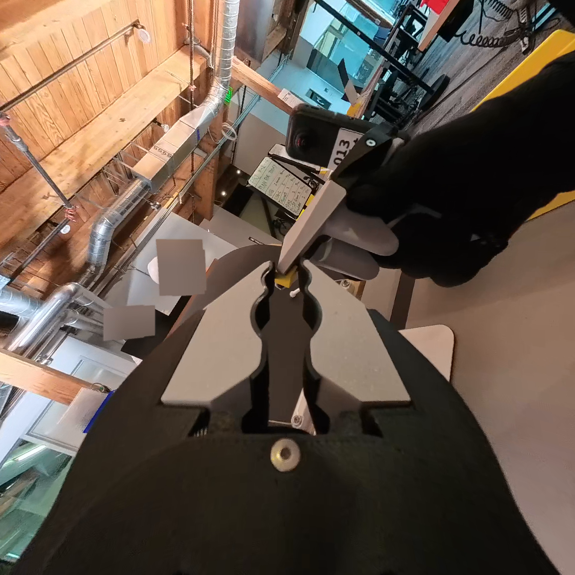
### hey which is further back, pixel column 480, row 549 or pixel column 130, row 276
Pixel column 130, row 276 lies farther out.

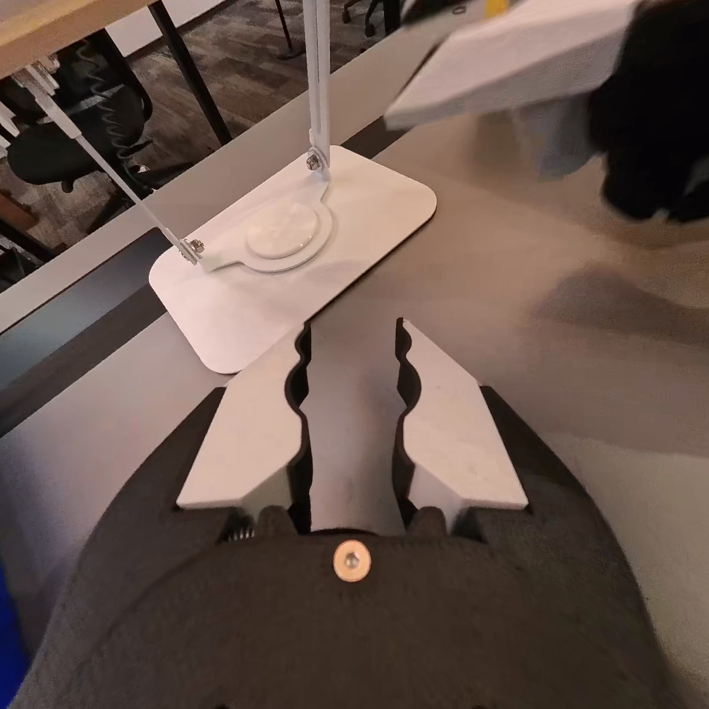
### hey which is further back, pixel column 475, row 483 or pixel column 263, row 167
Pixel column 263, row 167 lies farther out.

